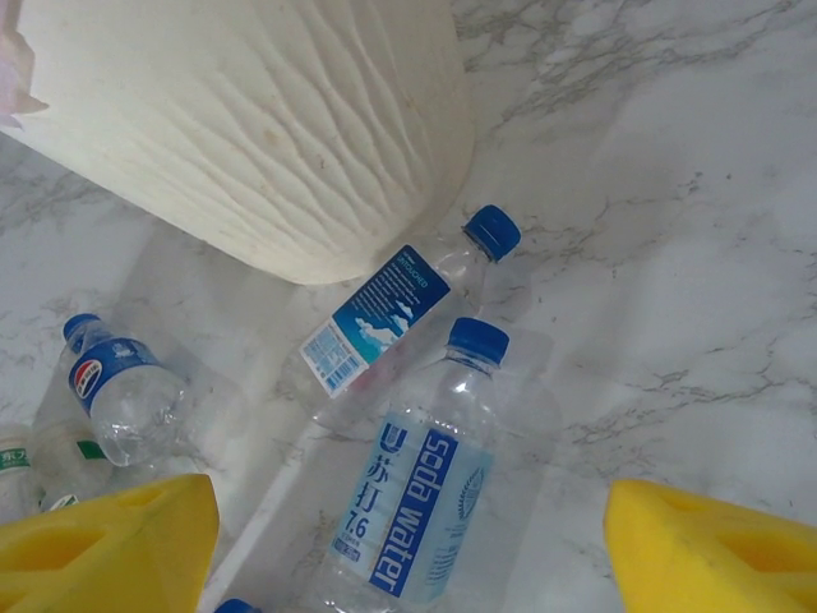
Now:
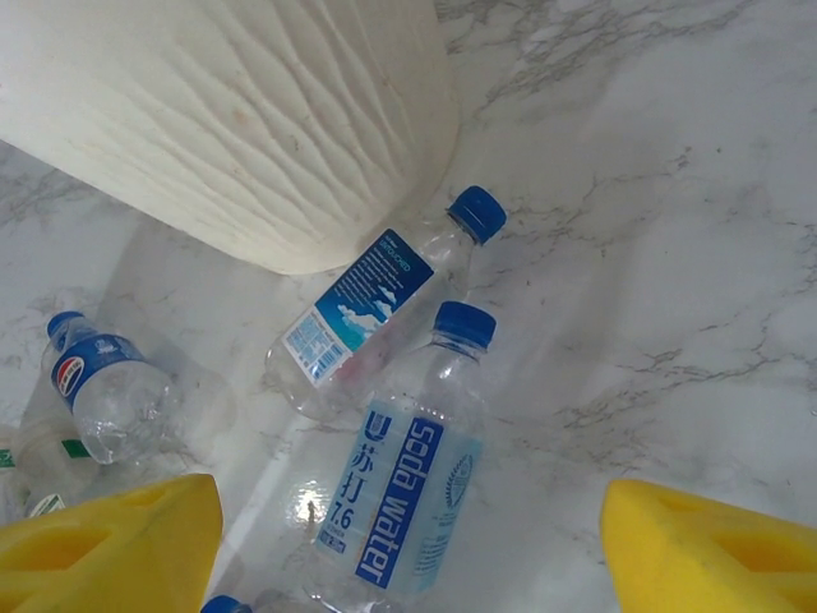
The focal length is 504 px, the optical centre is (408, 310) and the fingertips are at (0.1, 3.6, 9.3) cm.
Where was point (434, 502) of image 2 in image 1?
[447, 513]
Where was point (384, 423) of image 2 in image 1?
[400, 435]
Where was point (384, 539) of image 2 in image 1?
[398, 549]
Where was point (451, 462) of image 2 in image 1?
[464, 475]
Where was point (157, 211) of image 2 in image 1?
[182, 222]
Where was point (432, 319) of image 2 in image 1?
[446, 335]
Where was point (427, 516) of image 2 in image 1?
[440, 527]
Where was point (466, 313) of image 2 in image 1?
[480, 330]
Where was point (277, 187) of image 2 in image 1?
[301, 202]
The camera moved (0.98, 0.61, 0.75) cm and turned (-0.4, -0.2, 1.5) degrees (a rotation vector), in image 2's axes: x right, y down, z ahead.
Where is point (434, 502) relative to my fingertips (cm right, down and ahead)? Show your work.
Same point in image 1: (447, 513)
Lens distortion: small
Without the rotation = (447, 513) rotated by (0.4, 0.2, -1.5) degrees = (454, 508)
Disparity in x = 454 - 434 = 20 px
Pixels from centre = 454 - 408 = 46 px
Depth = (focal length * move right - pixels from centre * move ahead) / disparity = (504 * 0.98 - 46 * 0.75) / 20 = (493.92 - 34.5) / 20 = 459.42 / 20 = 23.0 cm
Right of the camera = (x - centre x) * depth / focal length = (434 - 408) * 23.0 / 504 = 1.2 cm
Down from the camera = (y - centre y) * depth / focal length = (502 - 310) * 23.0 / 504 = 8.8 cm
From the fingertips = (right, down, depth) - fingertips = (1.2, 8.8, 23.0) - (0.1, 3.6, 9.3) = (1.1, 5.2, 13.7) cm
If I closed now, would that point be between the fingertips? no
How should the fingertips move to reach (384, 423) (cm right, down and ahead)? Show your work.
Same point in image 1: (400, 435)
Lens distortion: small
Without the rotation = (400, 435) rotated by (0.4, 0.2, -1.5) degrees = (405, 431)
Disparity in x = 405 - 384 = 21 px
Pixels from centre = 405 - 408 = -3 px
Depth = (focal length * move right - pixels from centre * move ahead) / disparity = (504 * 0.98 - (-3) * 0.75) / 21 = (493.92 - (-2.25)) / 21 = 496.17 / 21 = 23.6 cm
Right of the camera = (x - centre x) * depth / focal length = (384 - 408) * 23.6 / 504 = -1.1 cm
Down from the camera = (y - centre y) * depth / focal length = (423 - 310) * 23.6 / 504 = 5.3 cm
From the fingertips = (right, down, depth) - fingertips = (-1.1, 5.3, 23.6) - (0.1, 3.6, 9.3) = (-1.2, 1.7, 14.3) cm
If I closed now, would that point be between the fingertips? no
